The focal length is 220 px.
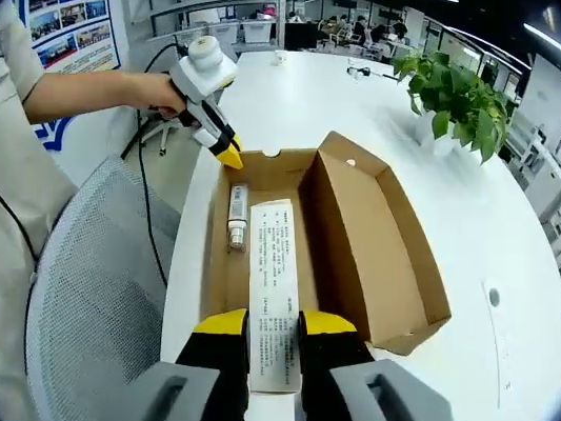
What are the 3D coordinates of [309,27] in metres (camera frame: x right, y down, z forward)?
(0.360, -2.134, 1.924)

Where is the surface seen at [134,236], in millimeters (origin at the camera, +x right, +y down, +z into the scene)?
(-219, 38, 279)

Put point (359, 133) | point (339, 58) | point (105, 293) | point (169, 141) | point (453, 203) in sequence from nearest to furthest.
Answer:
point (105, 293), point (453, 203), point (359, 133), point (339, 58), point (169, 141)

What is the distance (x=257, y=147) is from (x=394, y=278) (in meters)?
0.39

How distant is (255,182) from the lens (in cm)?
38.2

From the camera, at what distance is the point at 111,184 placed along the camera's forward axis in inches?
9.58

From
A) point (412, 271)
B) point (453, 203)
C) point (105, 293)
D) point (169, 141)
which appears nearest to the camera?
point (105, 293)

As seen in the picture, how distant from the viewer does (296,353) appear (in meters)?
0.09

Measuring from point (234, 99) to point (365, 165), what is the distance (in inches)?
20.42

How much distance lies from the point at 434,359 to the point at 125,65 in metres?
2.48

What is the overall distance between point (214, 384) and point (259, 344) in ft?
0.18

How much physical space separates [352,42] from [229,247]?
5.94m

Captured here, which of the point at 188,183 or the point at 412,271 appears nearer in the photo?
the point at 412,271

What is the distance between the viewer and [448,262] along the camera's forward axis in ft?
1.04

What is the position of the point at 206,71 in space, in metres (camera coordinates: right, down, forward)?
(-0.089, -0.171, 0.222)

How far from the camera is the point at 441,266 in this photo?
313 millimetres

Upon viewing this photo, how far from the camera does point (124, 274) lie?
0.26 meters

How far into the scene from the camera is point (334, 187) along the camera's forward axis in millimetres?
294

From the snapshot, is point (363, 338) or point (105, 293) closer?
point (363, 338)

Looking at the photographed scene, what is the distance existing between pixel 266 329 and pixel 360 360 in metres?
0.06

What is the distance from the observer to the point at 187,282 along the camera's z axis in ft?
0.96

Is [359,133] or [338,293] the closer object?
[338,293]

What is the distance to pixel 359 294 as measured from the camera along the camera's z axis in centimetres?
20.9
